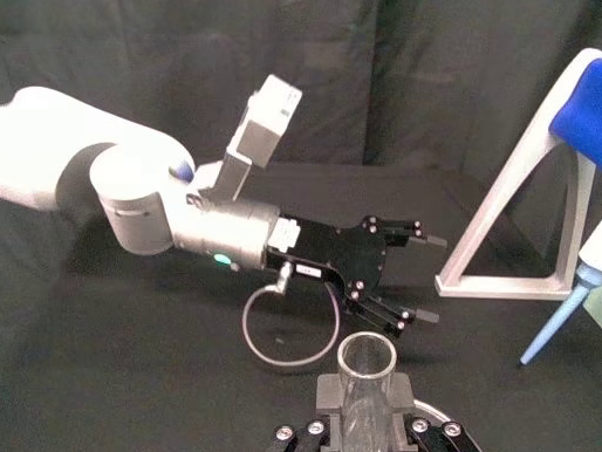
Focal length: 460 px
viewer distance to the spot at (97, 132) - 41.3 cm
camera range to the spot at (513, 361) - 44.7 cm
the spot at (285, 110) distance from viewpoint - 28.1 cm
